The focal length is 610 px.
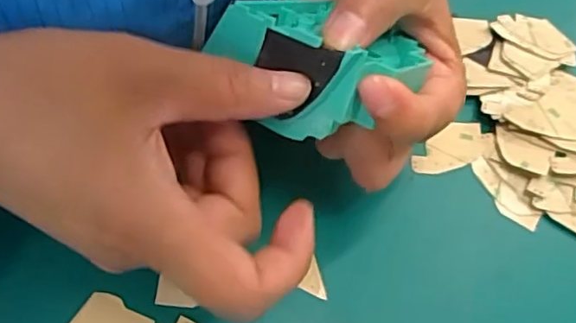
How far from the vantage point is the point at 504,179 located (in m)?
0.313

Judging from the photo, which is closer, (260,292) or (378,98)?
(260,292)

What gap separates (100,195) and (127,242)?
16mm

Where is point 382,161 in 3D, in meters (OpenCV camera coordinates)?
(0.038, 0.000, 0.250)

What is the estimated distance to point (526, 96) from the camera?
330 millimetres

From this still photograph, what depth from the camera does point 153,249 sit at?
0.173 metres

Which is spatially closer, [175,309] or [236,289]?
[236,289]

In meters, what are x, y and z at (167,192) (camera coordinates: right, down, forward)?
(-0.035, 0.009, 0.176)

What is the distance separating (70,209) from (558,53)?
11.32 inches

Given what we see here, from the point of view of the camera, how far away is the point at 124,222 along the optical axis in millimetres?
170

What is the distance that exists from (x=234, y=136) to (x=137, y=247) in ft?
0.211

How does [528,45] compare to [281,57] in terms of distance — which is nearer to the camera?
[281,57]

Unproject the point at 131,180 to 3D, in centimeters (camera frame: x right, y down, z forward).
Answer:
(-4.5, 0.5, 17.2)

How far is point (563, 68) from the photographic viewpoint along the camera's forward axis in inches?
13.90

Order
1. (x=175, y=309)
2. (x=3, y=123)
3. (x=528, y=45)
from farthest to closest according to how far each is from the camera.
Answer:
(x=528, y=45)
(x=175, y=309)
(x=3, y=123)

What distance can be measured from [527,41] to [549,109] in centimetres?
5.2

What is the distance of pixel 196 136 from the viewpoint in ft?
0.718

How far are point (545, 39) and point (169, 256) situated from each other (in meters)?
0.271

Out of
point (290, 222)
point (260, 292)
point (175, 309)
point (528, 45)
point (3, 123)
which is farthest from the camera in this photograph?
point (528, 45)

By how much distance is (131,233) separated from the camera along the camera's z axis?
172 millimetres

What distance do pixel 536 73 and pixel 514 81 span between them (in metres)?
0.013

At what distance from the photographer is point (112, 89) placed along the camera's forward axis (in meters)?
0.176

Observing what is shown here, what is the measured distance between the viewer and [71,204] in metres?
0.168
